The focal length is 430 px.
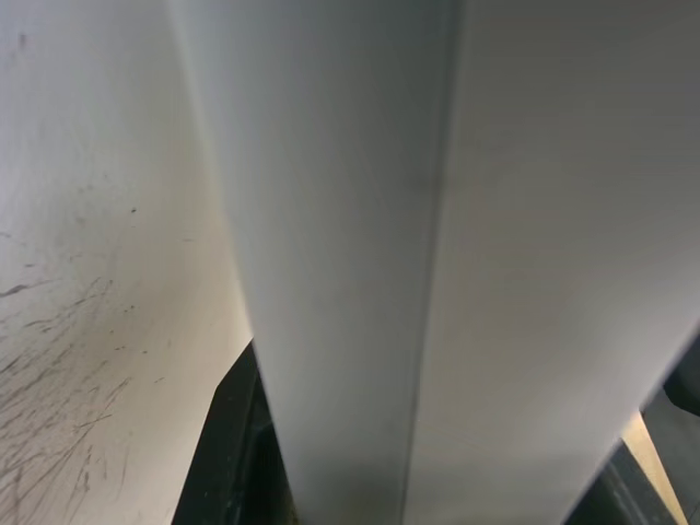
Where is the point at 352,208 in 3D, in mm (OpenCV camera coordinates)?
(0, -5, 41)

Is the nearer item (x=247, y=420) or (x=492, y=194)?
(x=492, y=194)

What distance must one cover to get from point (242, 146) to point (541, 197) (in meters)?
0.028

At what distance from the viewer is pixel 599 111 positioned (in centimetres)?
3.5

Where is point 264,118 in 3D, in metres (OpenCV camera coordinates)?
(-0.008, -0.013, 0.038)

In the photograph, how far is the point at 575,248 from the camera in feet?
0.137

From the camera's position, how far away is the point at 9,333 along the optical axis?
0.284 ft

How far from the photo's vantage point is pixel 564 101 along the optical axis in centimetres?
3.5

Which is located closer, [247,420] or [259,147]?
[259,147]

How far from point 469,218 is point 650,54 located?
1.9 cm

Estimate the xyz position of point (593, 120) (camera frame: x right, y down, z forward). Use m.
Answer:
(0.021, -0.012, 0.036)

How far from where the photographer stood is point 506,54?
1.34 inches

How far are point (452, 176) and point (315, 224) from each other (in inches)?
0.54

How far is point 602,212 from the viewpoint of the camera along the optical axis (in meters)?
0.040

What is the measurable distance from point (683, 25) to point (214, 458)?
69mm

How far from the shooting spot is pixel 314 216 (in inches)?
1.65

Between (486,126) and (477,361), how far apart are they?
28 millimetres

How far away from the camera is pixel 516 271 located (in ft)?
0.142

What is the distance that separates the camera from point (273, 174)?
4.1 cm
